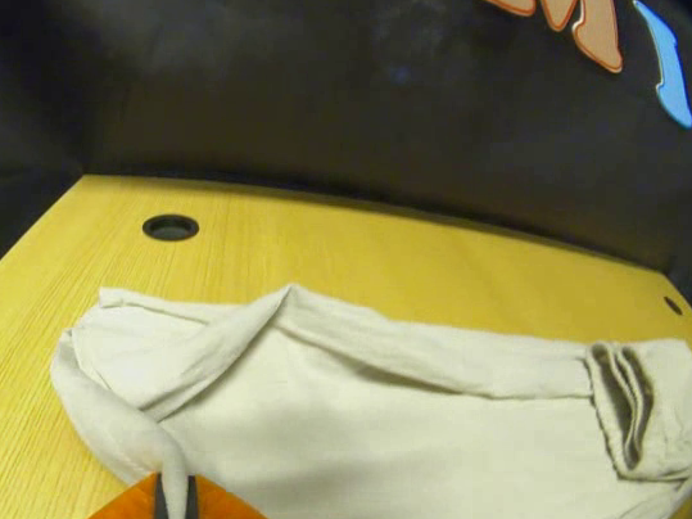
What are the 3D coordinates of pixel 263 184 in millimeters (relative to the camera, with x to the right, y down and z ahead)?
(-93, -102, 478)

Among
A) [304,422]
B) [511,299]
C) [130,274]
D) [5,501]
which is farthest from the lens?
[511,299]

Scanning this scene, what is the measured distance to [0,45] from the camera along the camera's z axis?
0.246m

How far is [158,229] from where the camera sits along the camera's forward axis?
366 mm

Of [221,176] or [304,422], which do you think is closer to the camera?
[304,422]

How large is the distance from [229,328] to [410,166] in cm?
33.8

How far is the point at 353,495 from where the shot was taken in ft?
0.568

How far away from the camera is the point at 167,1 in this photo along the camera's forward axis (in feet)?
0.946

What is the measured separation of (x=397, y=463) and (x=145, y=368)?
0.153 meters

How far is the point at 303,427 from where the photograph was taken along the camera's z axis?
20.1 cm

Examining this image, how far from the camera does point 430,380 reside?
251 mm

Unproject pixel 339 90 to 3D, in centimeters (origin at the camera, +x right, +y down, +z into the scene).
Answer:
(0.8, -19.5, 39.6)

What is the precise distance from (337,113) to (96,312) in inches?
12.76

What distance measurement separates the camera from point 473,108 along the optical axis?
436 mm

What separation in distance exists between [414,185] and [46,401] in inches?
17.95

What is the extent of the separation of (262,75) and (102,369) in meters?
0.337

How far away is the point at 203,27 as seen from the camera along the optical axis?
31.8cm

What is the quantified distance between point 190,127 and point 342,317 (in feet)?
0.947

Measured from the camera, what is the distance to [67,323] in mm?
232

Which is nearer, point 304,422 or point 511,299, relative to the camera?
point 304,422

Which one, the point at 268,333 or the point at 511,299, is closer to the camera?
the point at 268,333

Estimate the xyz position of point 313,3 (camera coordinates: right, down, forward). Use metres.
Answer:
(0.001, -0.274, 0.323)

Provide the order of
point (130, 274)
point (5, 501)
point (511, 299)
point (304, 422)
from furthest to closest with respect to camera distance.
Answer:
point (511, 299), point (130, 274), point (304, 422), point (5, 501)
